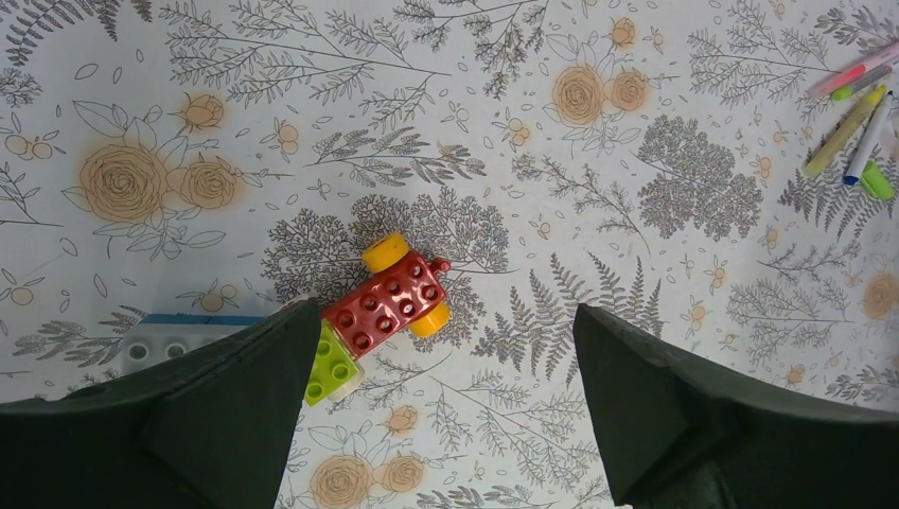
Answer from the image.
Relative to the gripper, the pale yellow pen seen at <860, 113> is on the right.
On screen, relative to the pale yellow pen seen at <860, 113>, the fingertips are lower.
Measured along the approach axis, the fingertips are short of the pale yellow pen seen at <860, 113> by 0.26 metres.
